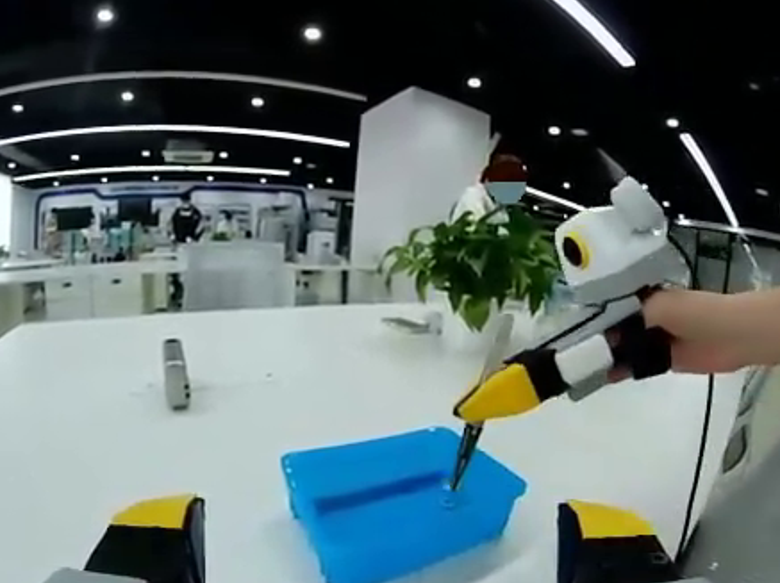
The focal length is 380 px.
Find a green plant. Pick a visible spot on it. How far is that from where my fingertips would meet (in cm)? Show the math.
Where the fingertips would meet: at (395, 496), depth ~ 11.6 cm
Green plant: at (493, 259), depth ~ 72.2 cm
Forward = object depth - fingertip depth = 72.2 - 11.6 = 60.6 cm
Right of the fingertips ~ 21.3 cm
Down from the fingertips ~ -18.0 cm
Distance = sqrt(forward**2 + right**2 + down**2) = sqrt(60.6**2 + 21.3**2 + (-18.0)**2) = 66.7 cm
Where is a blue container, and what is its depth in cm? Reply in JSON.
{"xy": [373, 503], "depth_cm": 31.0}
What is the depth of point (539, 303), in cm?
77.8
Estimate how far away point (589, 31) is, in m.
1.465
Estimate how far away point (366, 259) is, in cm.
345.2
